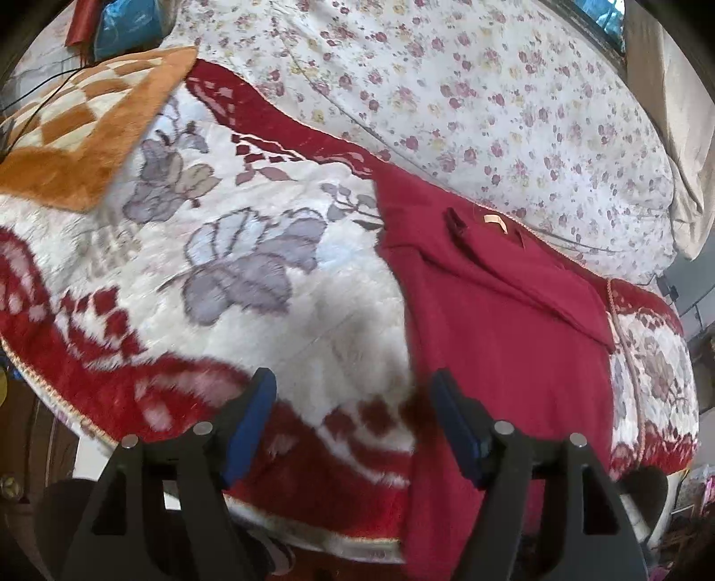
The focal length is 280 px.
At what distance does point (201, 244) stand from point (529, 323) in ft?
1.103

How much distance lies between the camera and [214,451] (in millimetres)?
64

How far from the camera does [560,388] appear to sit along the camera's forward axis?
0.728 feet

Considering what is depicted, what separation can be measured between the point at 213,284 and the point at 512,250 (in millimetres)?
330

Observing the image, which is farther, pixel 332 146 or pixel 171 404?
pixel 332 146

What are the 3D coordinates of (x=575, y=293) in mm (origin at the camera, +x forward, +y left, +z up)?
(306, -325, 9)

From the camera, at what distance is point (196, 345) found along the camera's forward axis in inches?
6.14

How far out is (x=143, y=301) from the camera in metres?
0.168

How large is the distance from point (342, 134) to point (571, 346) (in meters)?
0.484

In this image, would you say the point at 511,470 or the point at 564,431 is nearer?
the point at 511,470

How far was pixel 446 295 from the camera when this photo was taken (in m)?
0.234

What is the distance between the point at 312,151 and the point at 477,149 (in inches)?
11.60

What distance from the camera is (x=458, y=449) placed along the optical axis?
7.6 centimetres

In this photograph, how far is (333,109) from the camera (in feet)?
1.300

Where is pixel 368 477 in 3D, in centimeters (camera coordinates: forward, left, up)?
(15.3, -1.0, -11.7)

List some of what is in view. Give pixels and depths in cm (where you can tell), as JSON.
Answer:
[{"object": "tan label", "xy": [494, 220], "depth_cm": 38.6}, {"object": "orange checked cushion", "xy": [85, 134]}, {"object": "red-and-white floral blanket", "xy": [250, 250], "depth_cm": 21.2}, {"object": "dark red garment", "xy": [505, 322], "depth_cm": 24.4}]

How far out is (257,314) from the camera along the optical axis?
0.170 metres

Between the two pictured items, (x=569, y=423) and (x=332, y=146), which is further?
(x=332, y=146)
